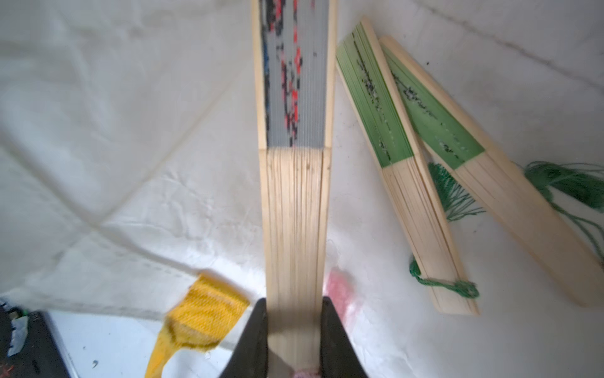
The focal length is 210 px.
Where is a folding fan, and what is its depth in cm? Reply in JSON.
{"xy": [294, 196], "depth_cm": 6.9}
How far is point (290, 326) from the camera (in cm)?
8.0
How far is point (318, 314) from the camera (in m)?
0.079
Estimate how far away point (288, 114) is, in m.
0.062
